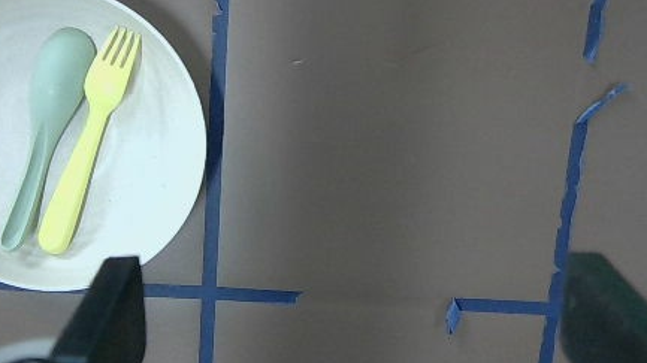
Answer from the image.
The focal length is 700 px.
lateral delta fingertips to the fork at <106, 76>
Answer:
5.5in to the left
By how much should the gripper move forward to bring its tips level with the grey-green spoon at <64, 60>?
Answer:
11.2in
State whether the grey-green spoon at <64, 60> appears left or right of the gripper.
Answer:
Left
What depth would a depth sensor at the camera report for the fork at <106, 76>?
Answer:
17.3in
The grey-green spoon at <64, 60> relative to the end effector axis, up/down, as seen from the wrist camera?
Answer:
0.3in up
